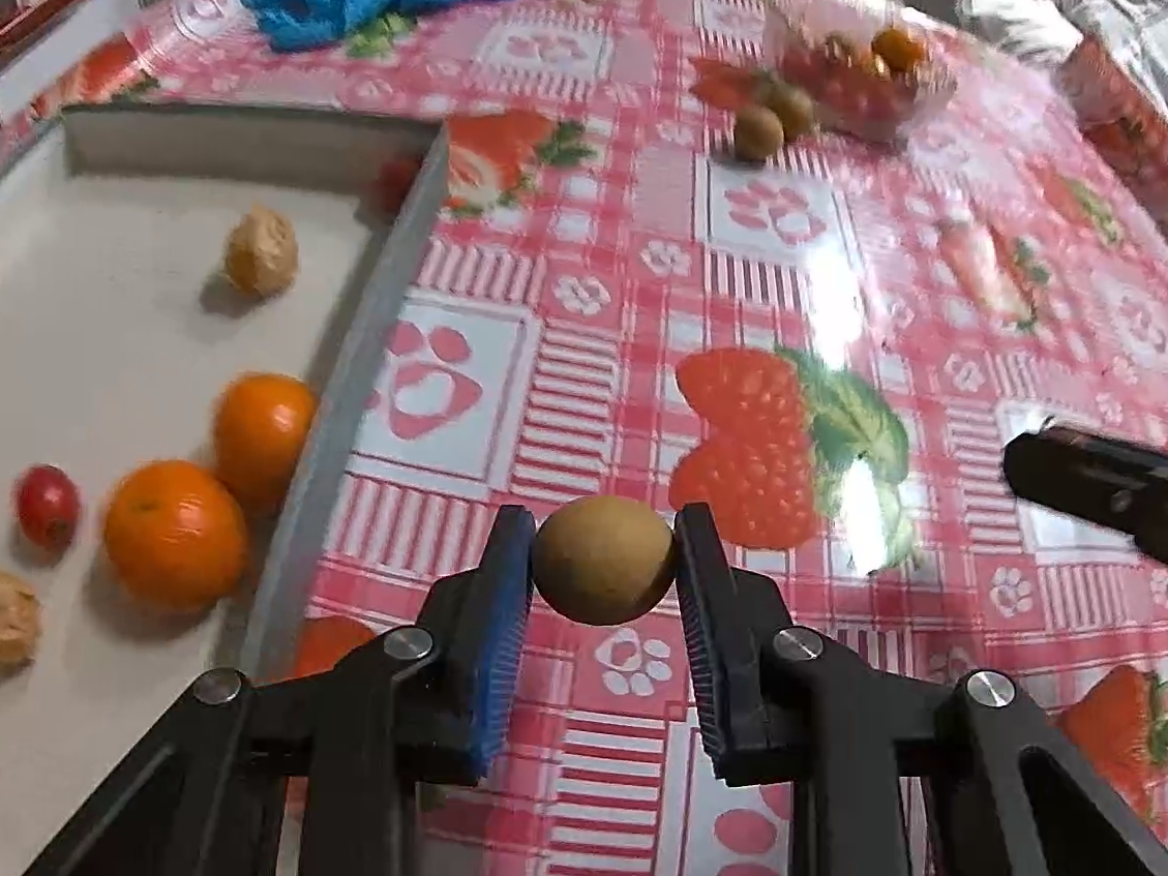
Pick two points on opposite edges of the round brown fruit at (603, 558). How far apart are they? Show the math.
Physical span ~ 2.4 cm
Endpoints: (603, 495), (603, 626)
Span in pixels = 626 - 495 = 131 px
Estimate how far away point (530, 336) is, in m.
0.212
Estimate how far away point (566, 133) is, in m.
0.290
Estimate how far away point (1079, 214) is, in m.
0.353
